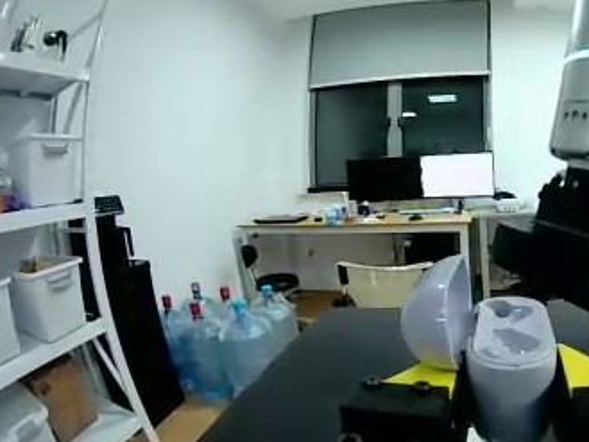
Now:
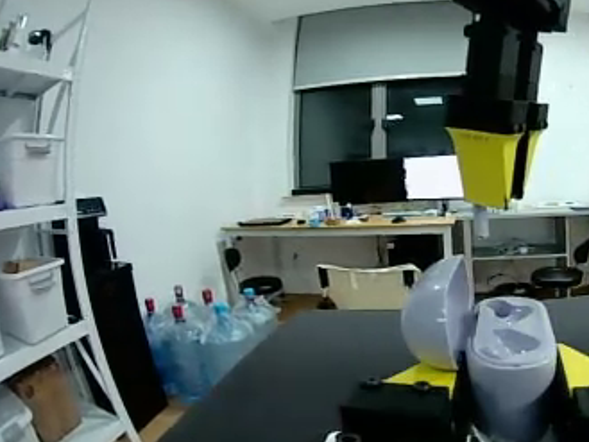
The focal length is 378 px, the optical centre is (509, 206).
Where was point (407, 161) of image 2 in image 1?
[423, 160]
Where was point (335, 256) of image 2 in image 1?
[351, 254]
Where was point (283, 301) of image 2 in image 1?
[299, 297]
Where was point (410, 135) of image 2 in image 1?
[425, 133]
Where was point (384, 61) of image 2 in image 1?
[398, 60]
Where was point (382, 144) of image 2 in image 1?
[397, 142]
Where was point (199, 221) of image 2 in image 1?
[216, 218]
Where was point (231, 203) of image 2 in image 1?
[248, 200]
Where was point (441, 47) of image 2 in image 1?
[454, 46]
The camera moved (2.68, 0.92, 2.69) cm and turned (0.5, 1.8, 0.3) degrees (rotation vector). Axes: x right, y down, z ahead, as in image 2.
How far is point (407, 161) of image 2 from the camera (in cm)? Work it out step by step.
Match in image 1: (423, 160)
Lens distortion: small
Without the rotation = (423, 160) rotated by (-0.5, -1.8, -0.3) degrees = (410, 163)
Parallax in x = 410 - 407 = 3 px, too small to triangulate
Depth by eye ≈ 260.7 cm
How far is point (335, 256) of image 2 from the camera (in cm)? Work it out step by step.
Match in image 1: (351, 254)
Lens distortion: too large to triangulate
Depth by eye ≈ 280.5 cm
